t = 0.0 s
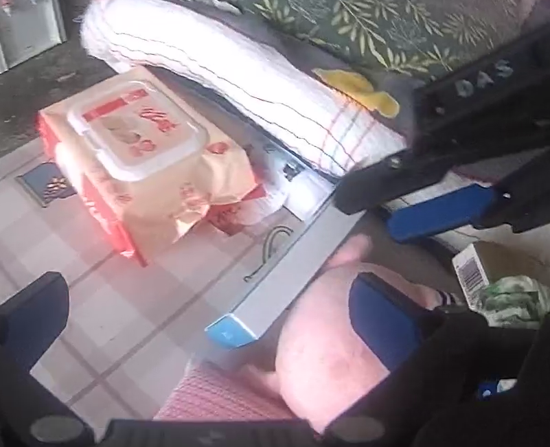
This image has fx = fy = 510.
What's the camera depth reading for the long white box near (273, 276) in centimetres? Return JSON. {"result_cm": 27.1}
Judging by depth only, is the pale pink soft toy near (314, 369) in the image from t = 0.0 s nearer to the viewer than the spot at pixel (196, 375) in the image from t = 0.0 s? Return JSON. {"result": true}
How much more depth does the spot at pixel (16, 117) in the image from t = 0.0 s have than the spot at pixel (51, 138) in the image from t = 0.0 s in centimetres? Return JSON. {"result_cm": 83.2}
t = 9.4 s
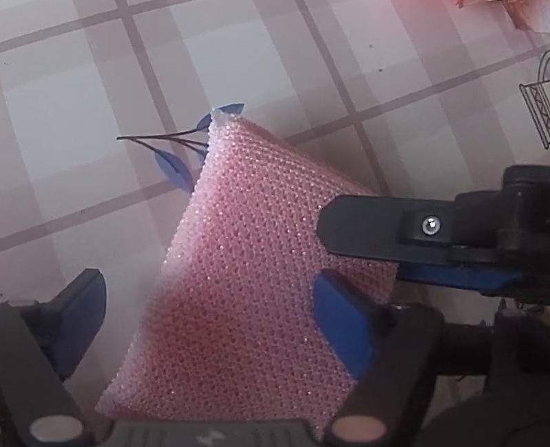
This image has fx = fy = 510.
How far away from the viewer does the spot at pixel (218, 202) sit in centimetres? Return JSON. {"result_cm": 15.4}
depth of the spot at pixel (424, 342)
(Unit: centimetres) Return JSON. {"result_cm": 9.2}
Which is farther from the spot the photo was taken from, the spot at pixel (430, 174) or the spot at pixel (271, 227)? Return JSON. {"result": "spot at pixel (430, 174)"}
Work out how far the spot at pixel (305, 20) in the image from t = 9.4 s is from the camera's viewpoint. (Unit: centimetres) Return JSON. {"result_cm": 21.5}
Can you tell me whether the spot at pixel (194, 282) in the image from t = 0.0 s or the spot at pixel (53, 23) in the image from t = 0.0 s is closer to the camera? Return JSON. {"result": "spot at pixel (194, 282) in the image from t = 0.0 s"}
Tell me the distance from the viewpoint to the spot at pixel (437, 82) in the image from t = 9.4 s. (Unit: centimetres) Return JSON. {"result_cm": 23.9}
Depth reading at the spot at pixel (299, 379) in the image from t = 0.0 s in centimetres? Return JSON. {"result_cm": 25.2}
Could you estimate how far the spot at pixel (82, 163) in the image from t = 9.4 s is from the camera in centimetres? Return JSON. {"result_cm": 17.3}
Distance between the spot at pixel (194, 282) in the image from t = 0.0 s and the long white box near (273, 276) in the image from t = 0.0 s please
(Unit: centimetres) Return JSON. {"result_cm": 9.8}
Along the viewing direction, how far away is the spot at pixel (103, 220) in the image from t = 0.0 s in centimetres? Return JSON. {"result_cm": 34.1}
